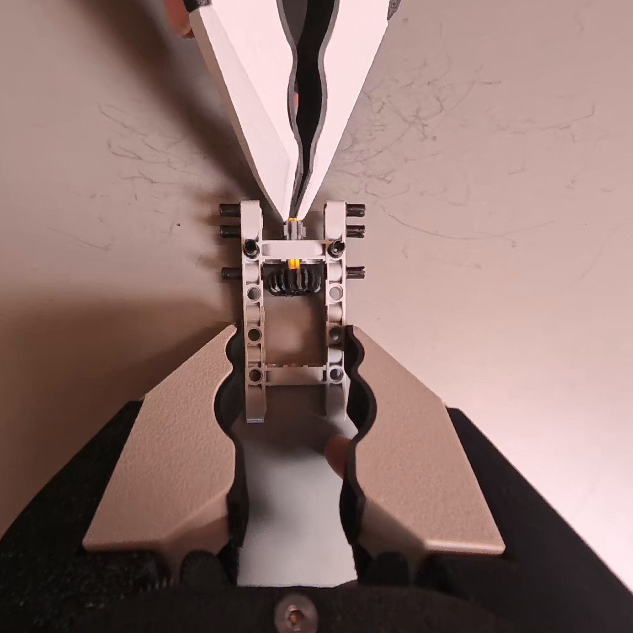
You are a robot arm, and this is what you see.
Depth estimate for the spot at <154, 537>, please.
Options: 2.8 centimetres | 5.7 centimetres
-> 5.7 centimetres
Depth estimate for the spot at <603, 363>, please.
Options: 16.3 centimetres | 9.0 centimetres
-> 16.3 centimetres
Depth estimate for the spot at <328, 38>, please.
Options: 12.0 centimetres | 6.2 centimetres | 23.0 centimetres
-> 12.0 centimetres
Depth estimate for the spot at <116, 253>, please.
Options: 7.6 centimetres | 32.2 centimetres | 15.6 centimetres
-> 15.6 centimetres
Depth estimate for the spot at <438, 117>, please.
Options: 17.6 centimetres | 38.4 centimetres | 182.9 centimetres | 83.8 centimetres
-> 17.6 centimetres
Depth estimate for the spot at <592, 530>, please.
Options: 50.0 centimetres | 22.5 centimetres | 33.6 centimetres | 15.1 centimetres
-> 15.1 centimetres
